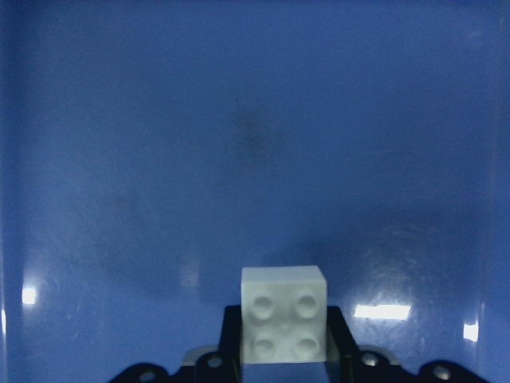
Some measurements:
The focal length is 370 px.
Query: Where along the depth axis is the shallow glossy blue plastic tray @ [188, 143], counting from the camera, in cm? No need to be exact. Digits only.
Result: 16
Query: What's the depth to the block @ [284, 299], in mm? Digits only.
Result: 142
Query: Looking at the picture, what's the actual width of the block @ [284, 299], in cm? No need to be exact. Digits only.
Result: 3
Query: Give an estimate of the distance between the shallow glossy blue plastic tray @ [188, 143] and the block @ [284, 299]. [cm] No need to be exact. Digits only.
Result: 8
